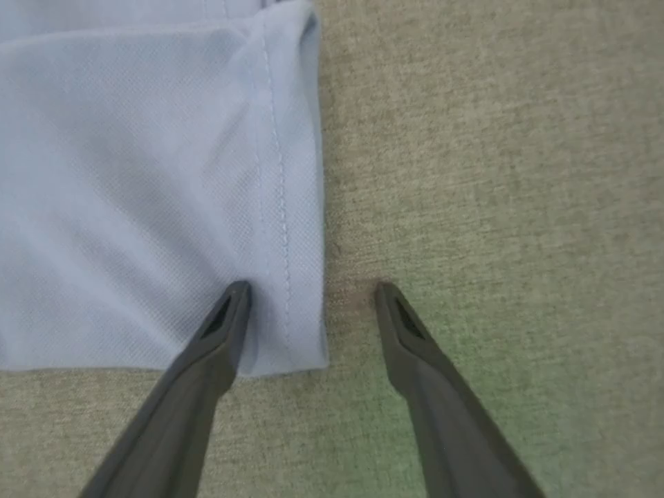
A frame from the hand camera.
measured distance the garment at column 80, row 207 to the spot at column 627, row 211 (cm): 16.1
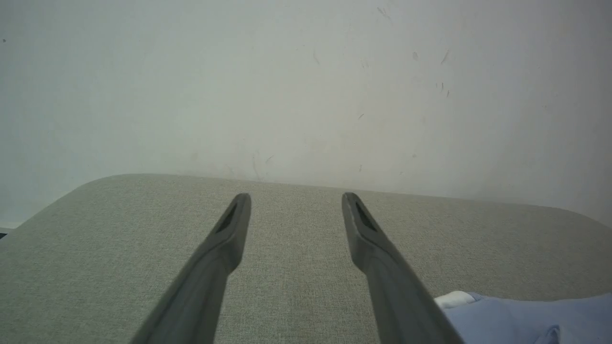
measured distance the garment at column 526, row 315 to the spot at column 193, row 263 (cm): 30.9
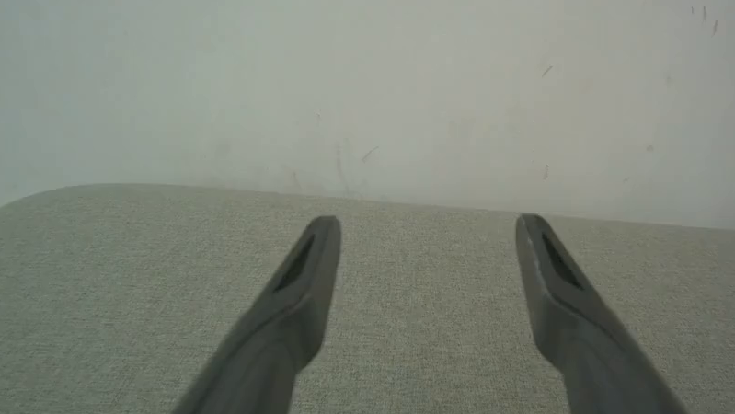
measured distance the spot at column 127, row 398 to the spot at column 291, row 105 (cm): 37.7
